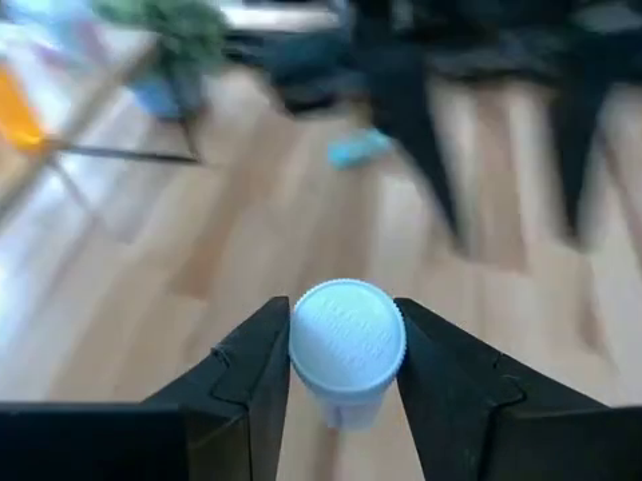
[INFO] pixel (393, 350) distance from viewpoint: 9.2 centimeters
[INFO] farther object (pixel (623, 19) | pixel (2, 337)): pixel (2, 337)
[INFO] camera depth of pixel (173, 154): 48.8 centimeters
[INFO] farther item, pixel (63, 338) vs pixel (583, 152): pixel (63, 338)
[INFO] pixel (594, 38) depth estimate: 15.5 centimeters
